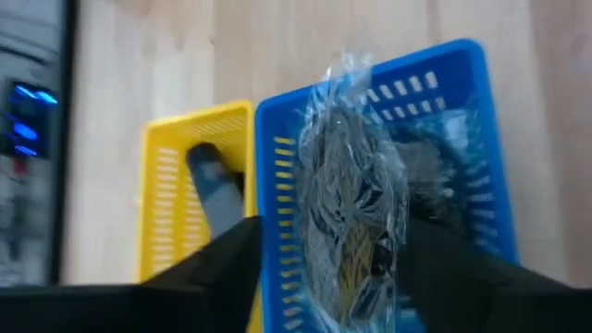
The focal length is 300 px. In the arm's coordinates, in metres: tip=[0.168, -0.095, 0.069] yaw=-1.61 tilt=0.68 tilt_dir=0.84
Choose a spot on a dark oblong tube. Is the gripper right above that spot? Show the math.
Dark oblong tube: at (215, 190)
Where the gripper would land: (390, 208)
Offset right in the picture ≈ -0.115 m
Offset up in the picture ≈ 0.012 m
Picture right, in the arm's axes = (cos(yaw), sin(yaw)) = (cos(-1.61), sin(-1.61)) = (-0.039, -0.999)
Picture up, in the arm's axes = (-sin(yaw), cos(yaw)) = (0.999, -0.039)
Move = offset right × picture right + offset up × picture up = -0.115 × (-0.039, -0.999) + 0.012 × (0.999, -0.039) = (0.016, 0.114) m
Goal = tip + move = (0.168, -0.095) + (0.016, 0.114) = (0.184, 0.019) m
Distance to move = √(0.016² + 0.114²) = 0.115 m
Lined up (within 0.02 m)? 0.115 ≥ 0.02, so no
